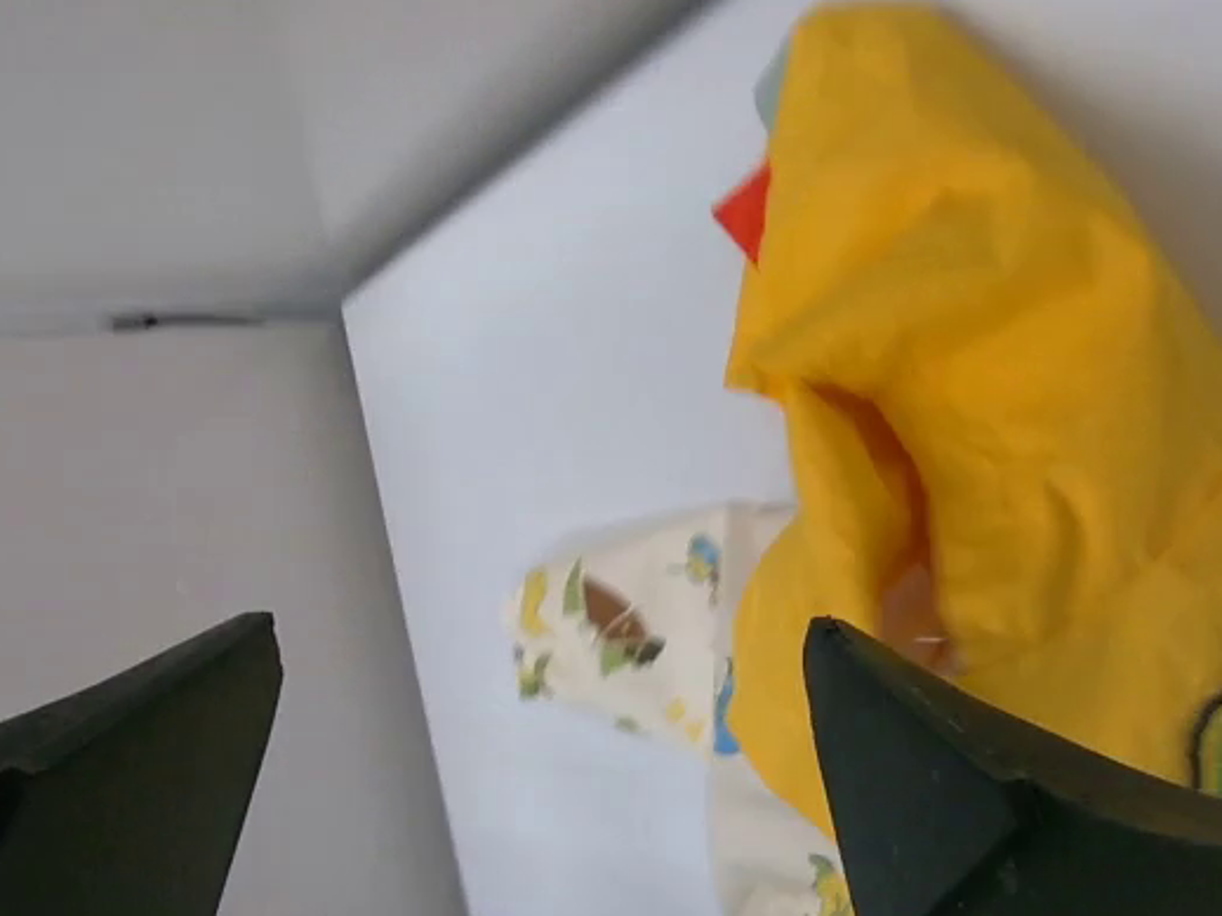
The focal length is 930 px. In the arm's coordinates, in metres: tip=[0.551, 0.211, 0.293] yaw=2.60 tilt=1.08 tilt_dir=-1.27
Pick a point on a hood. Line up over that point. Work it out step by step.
Hood: pixel (978, 385)
Going straight down, the gripper lands at: (1197, 473)
Error right in the image ~ -0.069 m
Error up in the image ~ 0.022 m
Image right, in the arm's axes = (cos(yaw), sin(yaw)) = (cos(2.60), sin(2.60)) = (-0.857, 0.516)
Image up, in the arm's axes = (-sin(yaw), cos(yaw)) = (-0.516, -0.857)
Move = error right * image right + error up * image up = -0.069 * (-0.857, 0.516) + 0.022 * (-0.516, -0.857) = (0.048, -0.054) m
Target = tip + move = (0.551, 0.211) + (0.048, -0.054) = (0.599, 0.157) m
Distance to move = sqrt(0.048**2 + (-0.054)**2) = 0.072 m
Lined up to begin with (within 0.02 m)? 0.072 >= 0.02, so no
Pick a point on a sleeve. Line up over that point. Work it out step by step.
Sleeve: pixel (613, 632)
Going straight down, the gripper lands at: (1197, 473)
Error right in the image ~ -0.291 m
Error up in the image ~ -0.141 m
Image right, in the arm's axes = (cos(yaw), sin(yaw)) = (cos(2.60), sin(2.60)) = (-0.857, 0.516)
Image up, in the arm's axes = (-sin(yaw), cos(yaw)) = (-0.516, -0.857)
Move = error right * image right + error up * image up = -0.291 * (-0.857, 0.516) + (-0.141) * (-0.516, -0.857) = (0.322, -0.029) m
Target = tip + move = (0.551, 0.211) + (0.322, -0.029) = (0.873, 0.182) m
Distance to move = sqrt(0.322**2 + (-0.029)**2) = 0.323 m
Lined up to begin with (within 0.02 m)? 0.323 >= 0.02, so no
